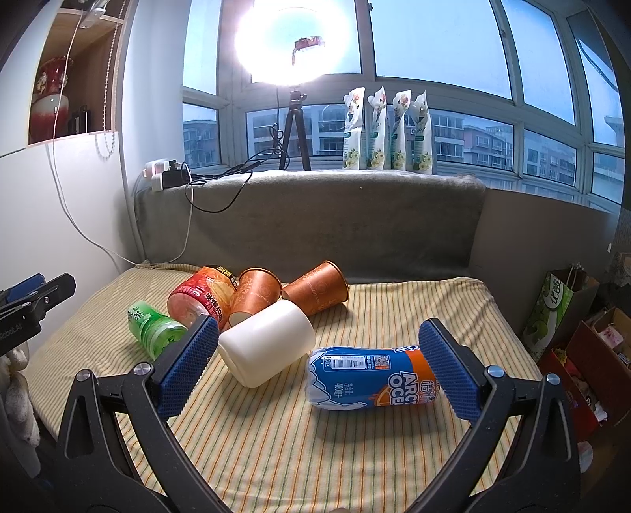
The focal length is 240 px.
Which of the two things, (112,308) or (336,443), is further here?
(112,308)

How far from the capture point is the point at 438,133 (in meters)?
1.046

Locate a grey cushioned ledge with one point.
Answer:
(316, 221)

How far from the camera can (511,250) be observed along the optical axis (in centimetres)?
42.2

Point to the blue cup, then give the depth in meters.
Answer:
(371, 379), 0.184 meters

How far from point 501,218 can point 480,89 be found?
1.062 metres

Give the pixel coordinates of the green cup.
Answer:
(156,328)

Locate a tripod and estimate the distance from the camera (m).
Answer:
[301, 131], 0.508 m

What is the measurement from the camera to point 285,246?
0.491 meters

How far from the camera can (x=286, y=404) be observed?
21.4cm

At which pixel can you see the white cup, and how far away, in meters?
(268, 347), 0.227 meters

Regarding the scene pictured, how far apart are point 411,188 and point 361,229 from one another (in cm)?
12.5

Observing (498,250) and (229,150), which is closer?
(498,250)

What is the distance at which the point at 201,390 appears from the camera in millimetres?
223

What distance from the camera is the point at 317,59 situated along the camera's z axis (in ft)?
1.448

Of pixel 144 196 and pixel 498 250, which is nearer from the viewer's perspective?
pixel 498 250

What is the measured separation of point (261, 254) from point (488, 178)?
1234 millimetres

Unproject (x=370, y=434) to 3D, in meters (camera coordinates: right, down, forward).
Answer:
(0.050, 0.172, 0.174)

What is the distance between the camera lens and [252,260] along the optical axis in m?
0.509

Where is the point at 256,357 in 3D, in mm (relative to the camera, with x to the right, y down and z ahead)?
(-59, 106, 216)

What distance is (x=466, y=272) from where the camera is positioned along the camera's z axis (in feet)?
1.494

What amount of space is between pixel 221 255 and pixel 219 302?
23.1 centimetres
